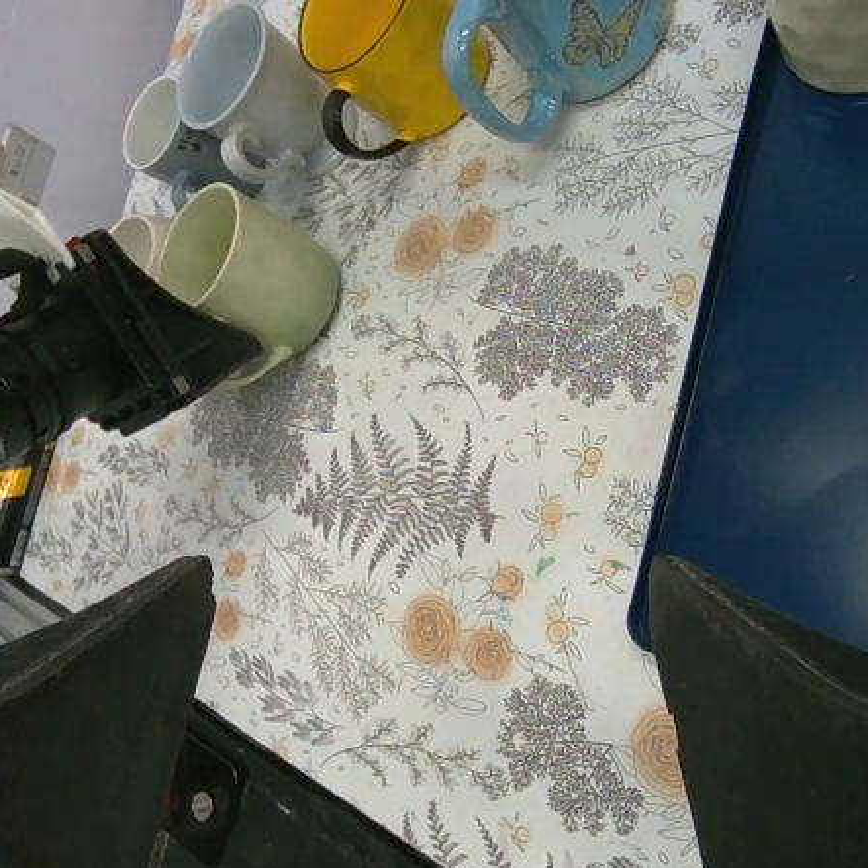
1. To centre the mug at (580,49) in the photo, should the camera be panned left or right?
right
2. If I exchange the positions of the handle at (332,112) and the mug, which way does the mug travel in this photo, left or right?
left
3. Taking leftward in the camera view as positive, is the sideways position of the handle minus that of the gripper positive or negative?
positive
